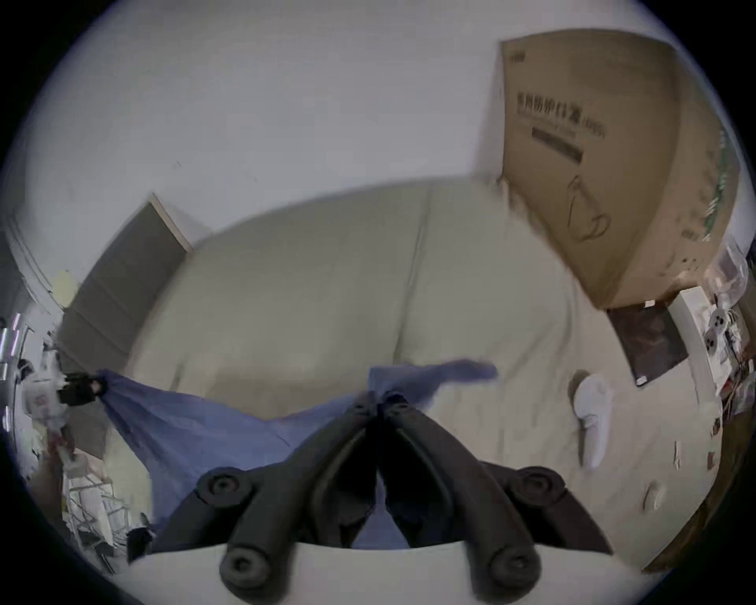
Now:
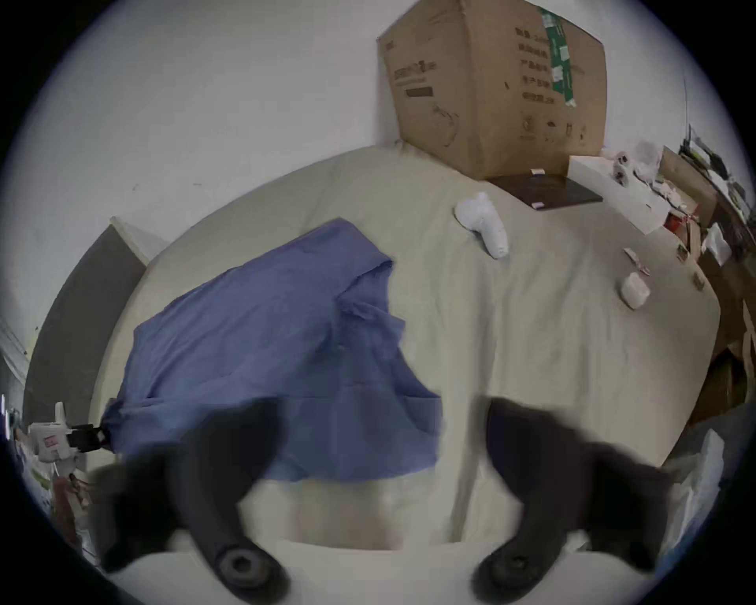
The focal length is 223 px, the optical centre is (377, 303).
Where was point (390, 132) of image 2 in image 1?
[492, 162]
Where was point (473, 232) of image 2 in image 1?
[580, 423]
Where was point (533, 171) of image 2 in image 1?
[646, 304]
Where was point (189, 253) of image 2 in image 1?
[234, 276]
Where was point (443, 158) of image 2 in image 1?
[563, 247]
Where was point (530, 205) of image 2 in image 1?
[636, 377]
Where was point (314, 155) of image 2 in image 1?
[398, 172]
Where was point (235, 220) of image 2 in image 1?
[293, 250]
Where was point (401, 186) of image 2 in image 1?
[520, 297]
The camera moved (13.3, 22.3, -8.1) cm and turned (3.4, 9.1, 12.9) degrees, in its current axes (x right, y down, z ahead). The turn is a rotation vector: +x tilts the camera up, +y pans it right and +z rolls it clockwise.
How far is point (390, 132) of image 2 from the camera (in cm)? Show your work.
Same point in image 1: (492, 162)
Lens distortion: too large to triangulate
Estimated depth ≈ 78.4 cm
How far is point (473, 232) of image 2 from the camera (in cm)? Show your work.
Same point in image 1: (580, 423)
Lens distortion: too large to triangulate
Estimated depth ≈ 31.0 cm
